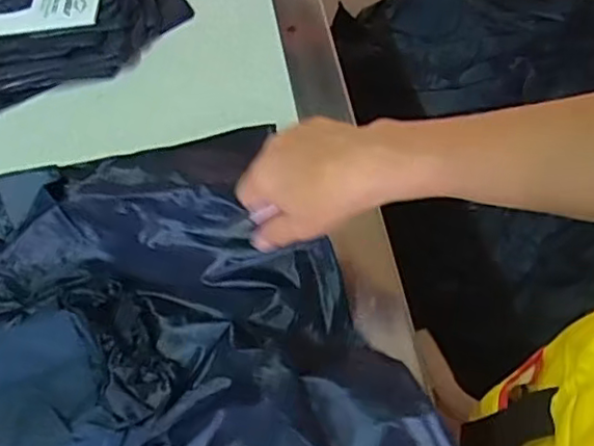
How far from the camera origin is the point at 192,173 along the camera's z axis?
0.527m

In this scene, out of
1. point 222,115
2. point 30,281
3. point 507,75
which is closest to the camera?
point 30,281

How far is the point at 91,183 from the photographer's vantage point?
0.533 m

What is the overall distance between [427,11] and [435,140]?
0.646 metres

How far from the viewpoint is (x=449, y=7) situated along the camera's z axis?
980 mm

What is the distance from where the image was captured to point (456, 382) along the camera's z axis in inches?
36.07

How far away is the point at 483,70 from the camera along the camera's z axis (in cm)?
94.5

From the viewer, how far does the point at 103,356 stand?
500 millimetres

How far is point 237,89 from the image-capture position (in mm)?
651

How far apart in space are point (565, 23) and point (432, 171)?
654 mm

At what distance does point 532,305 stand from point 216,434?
0.623m

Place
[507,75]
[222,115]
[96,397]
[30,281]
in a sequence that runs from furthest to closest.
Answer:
1. [507,75]
2. [222,115]
3. [30,281]
4. [96,397]

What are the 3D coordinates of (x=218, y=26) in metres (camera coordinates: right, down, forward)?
(-0.079, -0.204, 0.677)

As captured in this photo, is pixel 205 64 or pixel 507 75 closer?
pixel 205 64

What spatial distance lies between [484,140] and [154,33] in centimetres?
40.5

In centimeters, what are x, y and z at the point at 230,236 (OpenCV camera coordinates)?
(-4.8, 0.8, 50.6)

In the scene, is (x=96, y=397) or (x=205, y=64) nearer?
(x=96, y=397)

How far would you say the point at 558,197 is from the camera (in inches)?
15.69

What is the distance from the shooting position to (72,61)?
652mm

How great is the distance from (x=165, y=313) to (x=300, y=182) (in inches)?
7.04

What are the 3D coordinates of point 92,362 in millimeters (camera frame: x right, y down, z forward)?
(-142, 96, 499)

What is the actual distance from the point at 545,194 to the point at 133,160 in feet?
1.077
